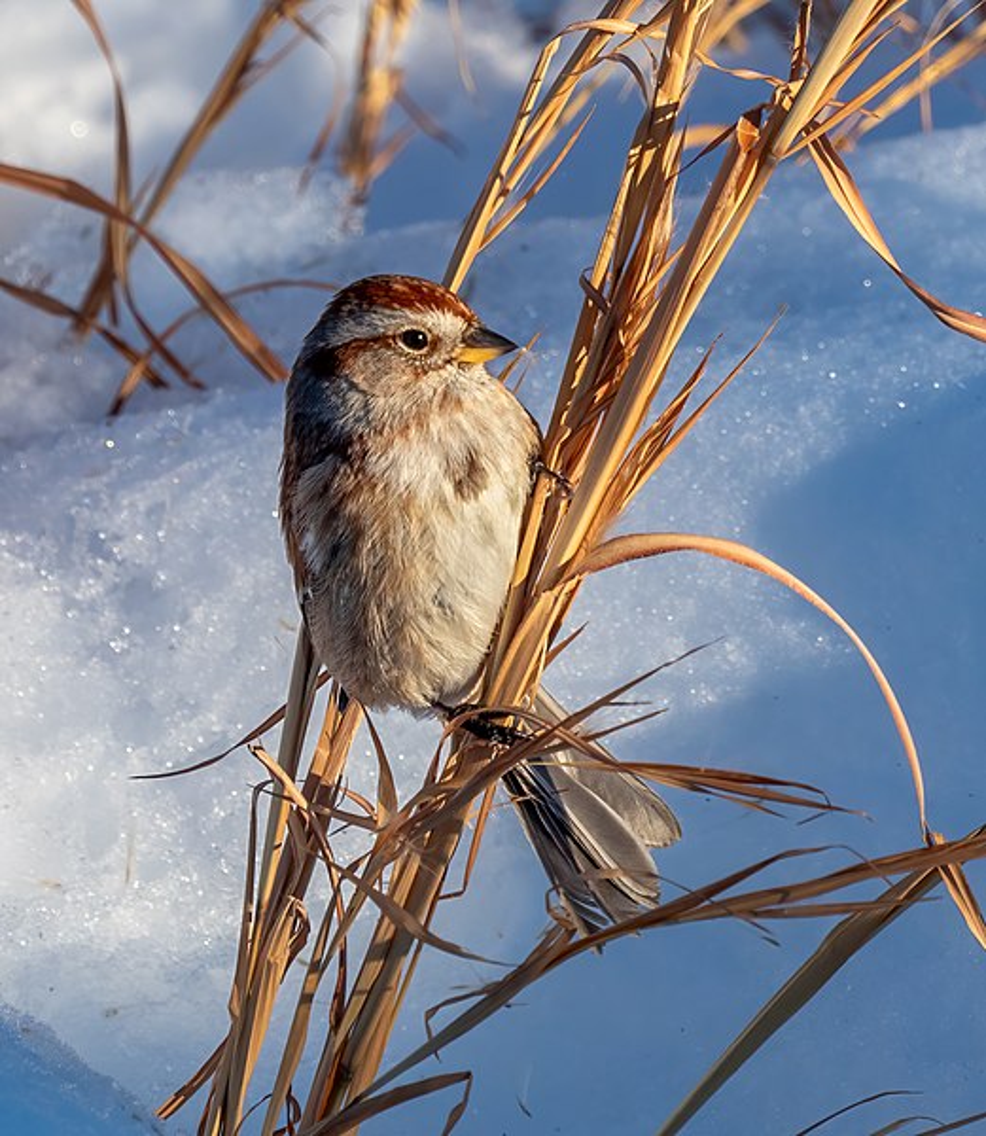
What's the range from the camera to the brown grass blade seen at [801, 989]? 46.3 cm
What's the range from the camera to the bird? 49.3 cm
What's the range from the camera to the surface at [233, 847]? 64.6 cm
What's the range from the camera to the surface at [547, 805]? 51.0 cm
